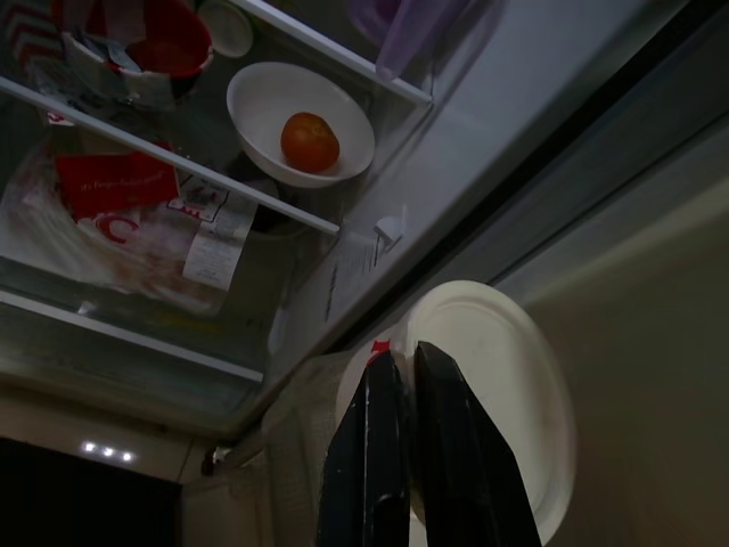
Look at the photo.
Q1. Taking depth into account, what's the distance between point (482, 79) and point (158, 331)? A rough figure will do. Tell me briefly.
A1. The 3D distance between point (482, 79) and point (158, 331) comes to 20 inches.

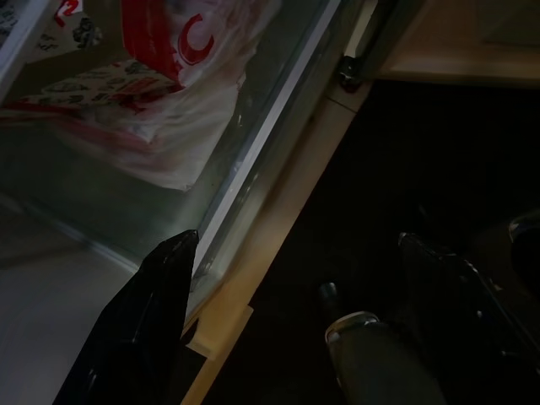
Q2. Taking depth into account, what's the distance between point (110, 330) and point (375, 72)? A rough figure will do. Tell me briefly.
A2. The 3D distance between point (110, 330) and point (375, 72) comes to 26 inches.

